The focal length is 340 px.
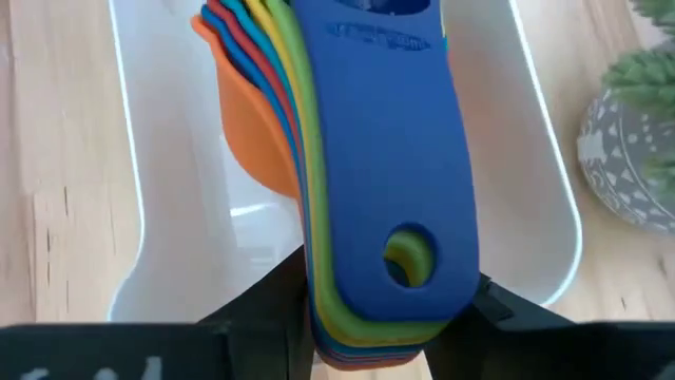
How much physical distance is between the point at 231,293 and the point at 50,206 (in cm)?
10.8

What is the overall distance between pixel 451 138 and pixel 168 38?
183 mm

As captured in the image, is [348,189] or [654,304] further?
[654,304]

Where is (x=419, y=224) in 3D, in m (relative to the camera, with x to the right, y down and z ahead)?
(0.017, 0.006, 0.068)

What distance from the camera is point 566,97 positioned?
19.6cm

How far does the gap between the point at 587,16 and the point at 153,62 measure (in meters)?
0.253

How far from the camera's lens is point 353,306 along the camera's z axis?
0.063m

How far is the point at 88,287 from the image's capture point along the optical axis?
17.7 cm

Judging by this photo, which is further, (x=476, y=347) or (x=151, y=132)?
(x=151, y=132)

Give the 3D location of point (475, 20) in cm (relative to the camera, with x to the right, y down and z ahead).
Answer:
(7.0, -8.6, 17.0)

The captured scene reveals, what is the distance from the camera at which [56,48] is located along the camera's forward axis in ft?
0.613

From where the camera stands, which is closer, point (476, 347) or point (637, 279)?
point (476, 347)

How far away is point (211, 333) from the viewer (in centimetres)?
3.4

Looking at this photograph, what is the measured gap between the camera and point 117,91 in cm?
18.5

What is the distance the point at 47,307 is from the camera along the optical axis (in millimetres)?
175

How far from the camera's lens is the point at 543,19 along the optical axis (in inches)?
7.98

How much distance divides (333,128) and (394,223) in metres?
0.022
